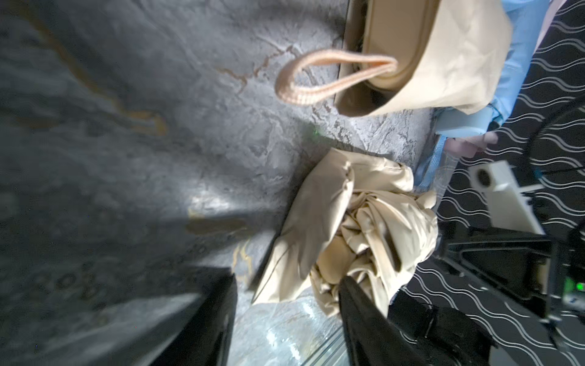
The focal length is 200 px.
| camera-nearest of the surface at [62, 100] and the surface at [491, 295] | the surface at [62, 100] |
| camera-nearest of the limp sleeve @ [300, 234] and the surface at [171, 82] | the surface at [171, 82] |
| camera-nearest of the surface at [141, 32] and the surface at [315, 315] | the surface at [141, 32] |
